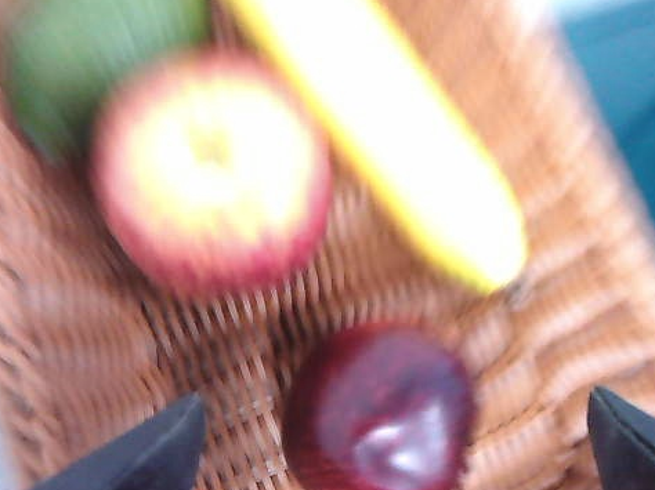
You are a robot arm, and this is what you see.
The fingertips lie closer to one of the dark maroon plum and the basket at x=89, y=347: the dark maroon plum.
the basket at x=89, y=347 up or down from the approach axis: Down.
